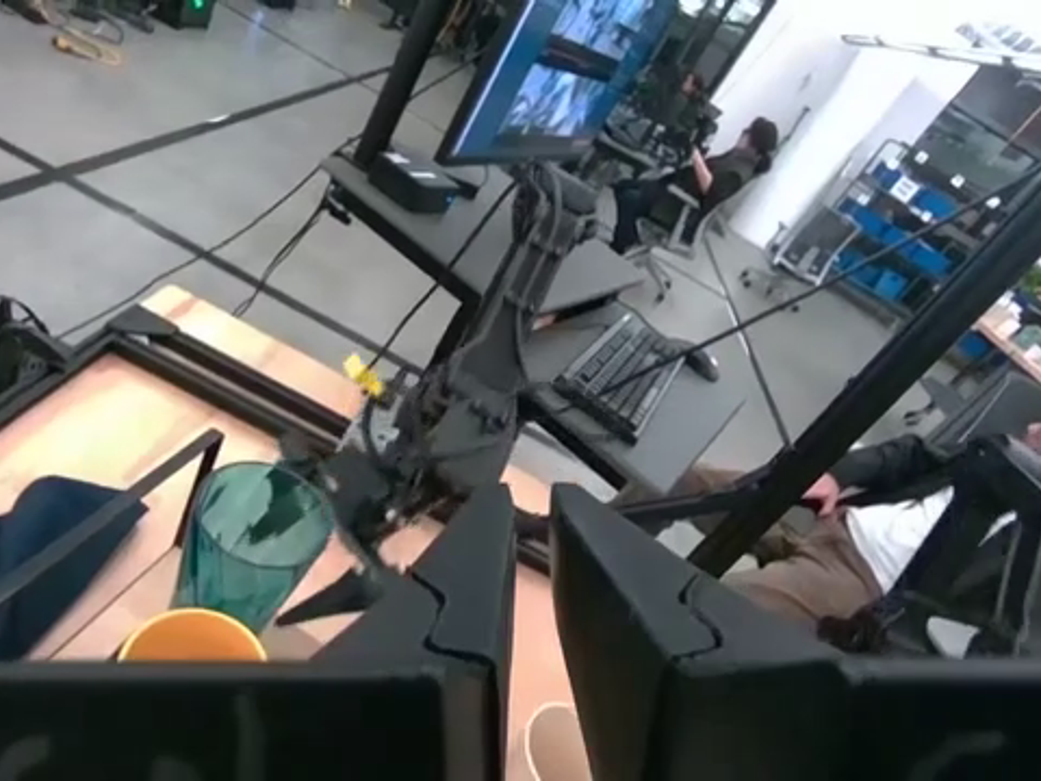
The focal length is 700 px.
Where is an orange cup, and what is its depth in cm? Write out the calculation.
Position in the image: (191, 632)
Edges: (133, 634), (254, 634)
Apparent size = 254 - 133 = 121 px
Actual size ≈ 7.0 cm
Distance from the camera = focal length * actual size / apparent size = 700 * 7.0 / 121 = 40.5 cm
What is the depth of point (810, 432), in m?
0.751
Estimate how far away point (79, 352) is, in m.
0.753
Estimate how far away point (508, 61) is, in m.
1.063
